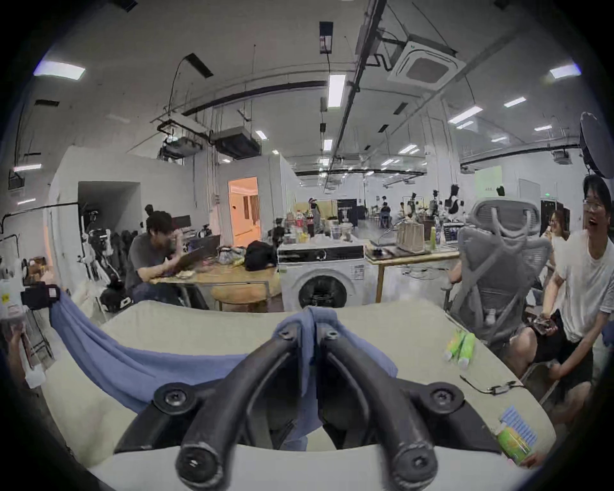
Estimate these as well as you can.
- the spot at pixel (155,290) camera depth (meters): 1.08
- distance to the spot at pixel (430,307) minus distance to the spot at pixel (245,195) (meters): -5.22
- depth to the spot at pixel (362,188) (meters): 7.67
